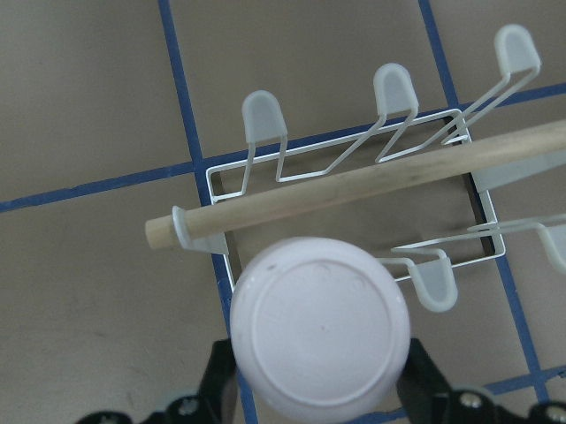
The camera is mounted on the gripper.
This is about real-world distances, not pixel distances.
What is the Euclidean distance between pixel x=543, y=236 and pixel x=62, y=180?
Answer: approximately 36.0 centimeters
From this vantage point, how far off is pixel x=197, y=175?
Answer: approximately 36.0 centimeters
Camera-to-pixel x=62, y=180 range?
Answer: approximately 35.9 centimeters
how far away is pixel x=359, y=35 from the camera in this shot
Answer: approximately 37.9 centimeters
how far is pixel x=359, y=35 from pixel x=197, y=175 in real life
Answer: approximately 19.6 centimeters
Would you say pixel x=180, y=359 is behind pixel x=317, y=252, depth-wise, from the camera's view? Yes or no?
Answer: yes
